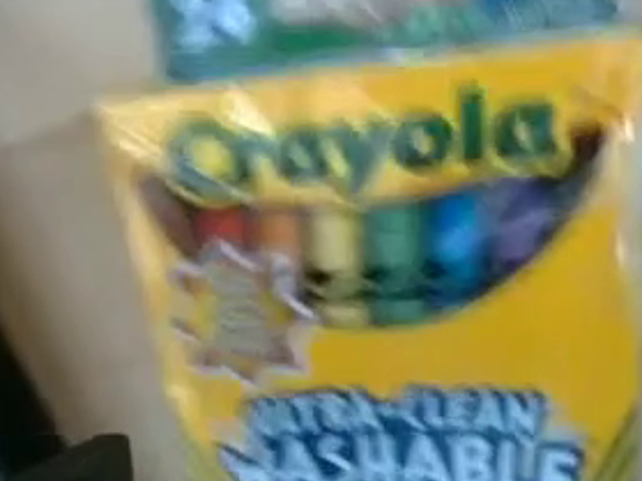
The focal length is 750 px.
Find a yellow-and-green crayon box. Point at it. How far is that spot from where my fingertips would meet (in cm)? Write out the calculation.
Where the fingertips would meet: pixel (388, 471), depth: about 11.0 cm
Yellow-and-green crayon box: pixel (392, 295), depth: about 10.6 cm
Ahead = object depth - fingertip depth = 10.6 - 11.0 = -0.4 cm
Right of the fingertips: about 0.0 cm
Down from the fingertips: about -2.5 cm
Total distance = sqrt(ahead^2 + right^2 + down^2) = sqrt((-0.4)^2 + 0.0^2 + (-2.5)^2) = 2.5 cm
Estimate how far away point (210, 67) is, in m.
0.13
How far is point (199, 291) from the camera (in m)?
0.11
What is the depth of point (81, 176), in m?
0.14
